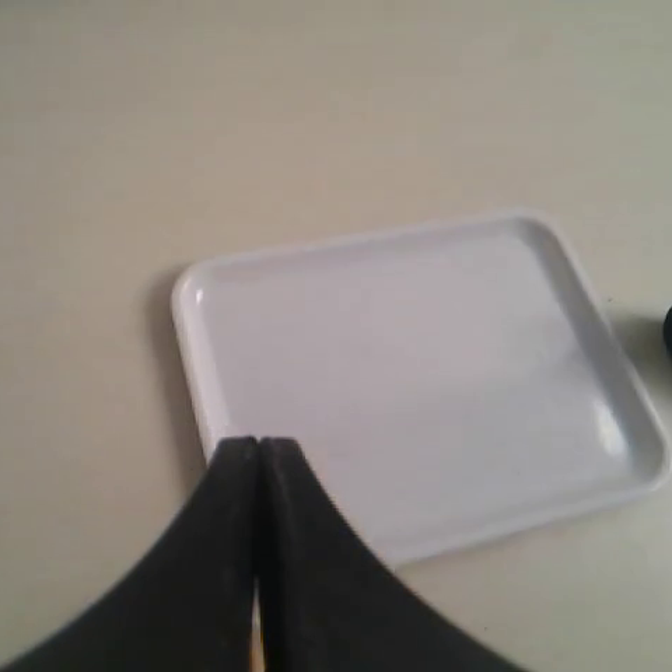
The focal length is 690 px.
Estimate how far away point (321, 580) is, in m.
0.074
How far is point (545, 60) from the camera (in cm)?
53.5
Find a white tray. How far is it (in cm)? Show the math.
Position in the image: (443, 364)
Edges: (386, 232), (457, 546)
Apparent span = sqrt((457 - 386)^2 + (546 - 232)^2) = 322 px
Real span ≈ 18.8 cm
Distance = focal length * real span / apparent span = 690 * 18.8 / 322 = 40.3 cm
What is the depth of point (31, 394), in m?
0.373
